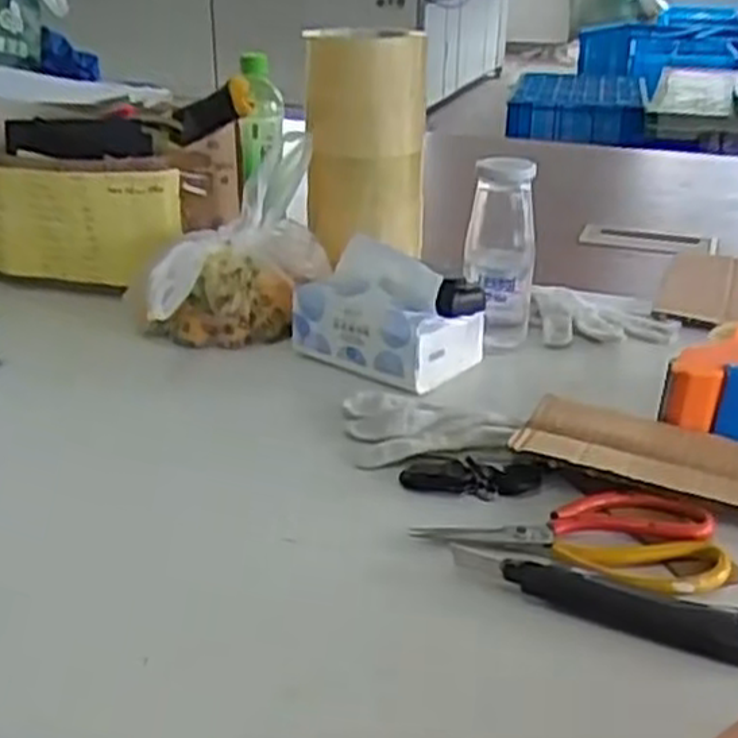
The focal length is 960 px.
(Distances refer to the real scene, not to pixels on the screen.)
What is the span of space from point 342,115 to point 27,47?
83.6 centimetres

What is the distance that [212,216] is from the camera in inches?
38.48

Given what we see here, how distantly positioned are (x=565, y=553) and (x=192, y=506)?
235 millimetres

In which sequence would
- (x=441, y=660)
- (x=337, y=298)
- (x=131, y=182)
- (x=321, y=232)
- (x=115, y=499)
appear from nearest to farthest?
(x=441, y=660) < (x=115, y=499) < (x=337, y=298) < (x=131, y=182) < (x=321, y=232)

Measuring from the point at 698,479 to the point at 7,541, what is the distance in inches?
17.80

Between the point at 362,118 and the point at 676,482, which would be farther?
the point at 362,118

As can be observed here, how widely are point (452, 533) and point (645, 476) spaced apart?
13.7 centimetres

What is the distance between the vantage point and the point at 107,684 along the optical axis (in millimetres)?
491

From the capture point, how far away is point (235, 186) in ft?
3.382

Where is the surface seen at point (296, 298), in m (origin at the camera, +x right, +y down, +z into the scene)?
(-0.062, -0.059, 0.821)

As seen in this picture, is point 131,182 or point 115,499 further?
point 131,182

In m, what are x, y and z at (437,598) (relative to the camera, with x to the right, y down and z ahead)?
(0.039, 0.131, 0.546)

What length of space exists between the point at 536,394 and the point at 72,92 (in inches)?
35.01

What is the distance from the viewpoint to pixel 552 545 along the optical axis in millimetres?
576

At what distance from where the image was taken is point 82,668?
1.658 feet

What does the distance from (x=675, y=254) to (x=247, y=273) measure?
21.28 inches

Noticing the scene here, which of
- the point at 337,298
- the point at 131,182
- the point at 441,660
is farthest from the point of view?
the point at 131,182

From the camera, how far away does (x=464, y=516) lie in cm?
61.0

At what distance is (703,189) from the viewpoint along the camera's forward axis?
144.2 cm

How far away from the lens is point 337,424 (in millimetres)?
727

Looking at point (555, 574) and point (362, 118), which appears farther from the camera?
point (362, 118)

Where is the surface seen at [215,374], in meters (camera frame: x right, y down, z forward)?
(-0.130, 0.005, 0.813)

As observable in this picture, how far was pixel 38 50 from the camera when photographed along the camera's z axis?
1535 millimetres
